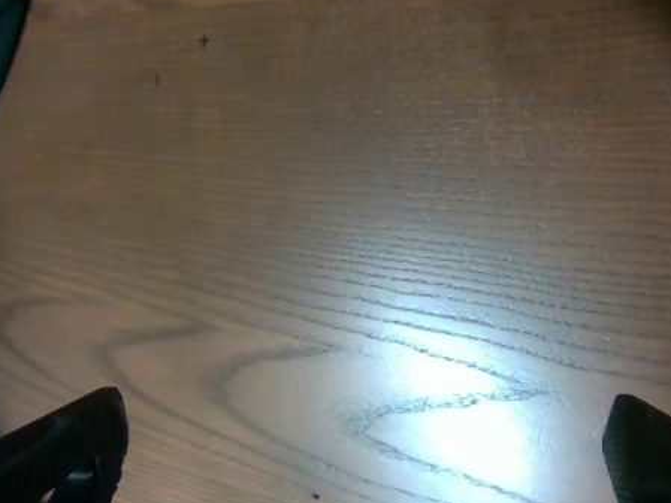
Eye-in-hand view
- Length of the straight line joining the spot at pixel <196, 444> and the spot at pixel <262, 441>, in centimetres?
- The distance is about 5.4 cm.
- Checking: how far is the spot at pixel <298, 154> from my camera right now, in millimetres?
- 251 mm or so.
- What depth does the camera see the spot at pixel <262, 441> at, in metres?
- Close to 0.304 m.
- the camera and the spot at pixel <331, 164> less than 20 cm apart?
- no
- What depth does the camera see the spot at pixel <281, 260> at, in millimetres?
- 269 mm or so.
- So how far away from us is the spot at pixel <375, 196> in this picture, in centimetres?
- Looks like 23.9 cm.
